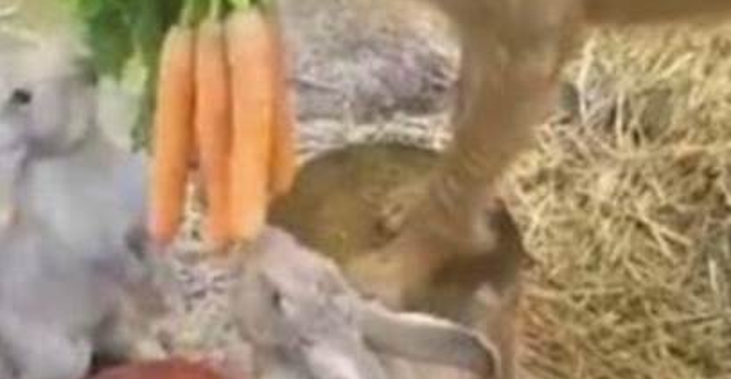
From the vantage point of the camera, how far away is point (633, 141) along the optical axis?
1176mm

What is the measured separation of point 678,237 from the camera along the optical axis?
1.20 m

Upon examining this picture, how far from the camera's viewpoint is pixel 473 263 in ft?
3.87

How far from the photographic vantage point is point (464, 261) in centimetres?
118

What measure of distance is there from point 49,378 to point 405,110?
0.20 metres

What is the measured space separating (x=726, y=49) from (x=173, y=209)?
255 mm

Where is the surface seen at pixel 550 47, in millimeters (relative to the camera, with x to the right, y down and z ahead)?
(82, -63, 1157)

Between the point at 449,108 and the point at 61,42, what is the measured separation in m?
0.18

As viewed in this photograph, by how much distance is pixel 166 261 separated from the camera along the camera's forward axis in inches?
46.3

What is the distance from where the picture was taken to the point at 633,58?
3.82 ft

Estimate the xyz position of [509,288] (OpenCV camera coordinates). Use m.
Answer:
(0.06, 0.04, 1.19)

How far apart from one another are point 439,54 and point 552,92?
0.05 meters

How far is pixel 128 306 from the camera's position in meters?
1.18

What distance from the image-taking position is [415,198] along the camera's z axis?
3.86 feet

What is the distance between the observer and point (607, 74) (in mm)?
1162

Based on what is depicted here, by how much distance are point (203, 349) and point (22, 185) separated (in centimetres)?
11

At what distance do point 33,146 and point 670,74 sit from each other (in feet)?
0.94

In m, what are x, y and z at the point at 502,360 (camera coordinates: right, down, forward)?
(0.06, 0.08, 1.18)
